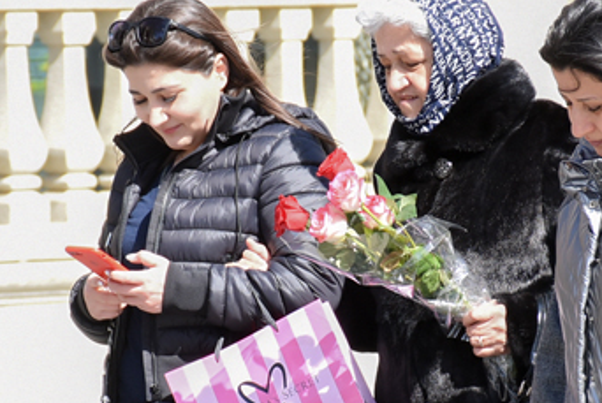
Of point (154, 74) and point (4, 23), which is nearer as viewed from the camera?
point (154, 74)

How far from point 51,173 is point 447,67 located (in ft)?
38.6

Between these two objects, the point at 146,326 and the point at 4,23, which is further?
the point at 4,23

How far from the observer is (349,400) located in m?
7.38

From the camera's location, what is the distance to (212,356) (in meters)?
7.27

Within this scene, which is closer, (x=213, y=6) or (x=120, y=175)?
(x=120, y=175)

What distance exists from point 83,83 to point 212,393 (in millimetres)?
11685

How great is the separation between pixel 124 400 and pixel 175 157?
1.67ft

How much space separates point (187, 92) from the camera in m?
7.38

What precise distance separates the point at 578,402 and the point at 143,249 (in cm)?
136

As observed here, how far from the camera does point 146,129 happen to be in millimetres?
7717

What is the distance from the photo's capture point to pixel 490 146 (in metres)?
7.54

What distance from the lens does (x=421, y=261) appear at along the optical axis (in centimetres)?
705

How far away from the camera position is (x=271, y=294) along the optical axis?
7252mm

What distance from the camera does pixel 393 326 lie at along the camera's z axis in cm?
773

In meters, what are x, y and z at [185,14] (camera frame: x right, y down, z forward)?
(-0.23, -0.37, 7.41)

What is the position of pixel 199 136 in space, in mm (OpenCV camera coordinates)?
(-203, -131, 7503)

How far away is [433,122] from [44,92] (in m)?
11.8

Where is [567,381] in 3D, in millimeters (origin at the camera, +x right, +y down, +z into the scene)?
(467, 315, 6555)

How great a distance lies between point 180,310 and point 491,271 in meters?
0.66

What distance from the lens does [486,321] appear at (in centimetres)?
722
